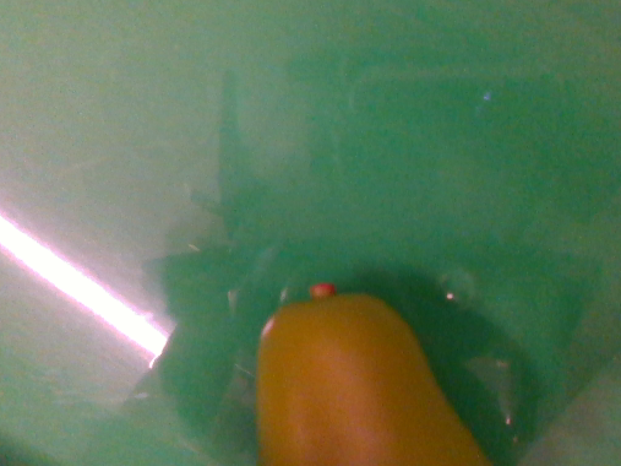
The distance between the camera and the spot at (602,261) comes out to 157 millimeters.
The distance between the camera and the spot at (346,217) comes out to 159 millimeters.
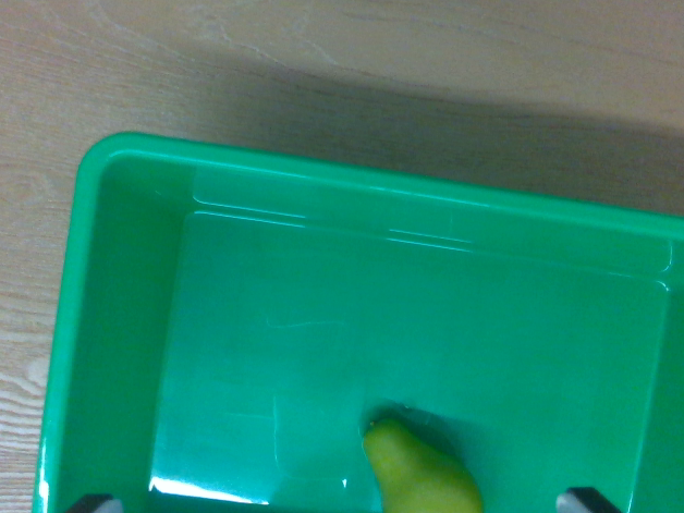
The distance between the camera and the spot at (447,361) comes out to 469 millimeters.
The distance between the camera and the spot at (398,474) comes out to 431 millimeters.
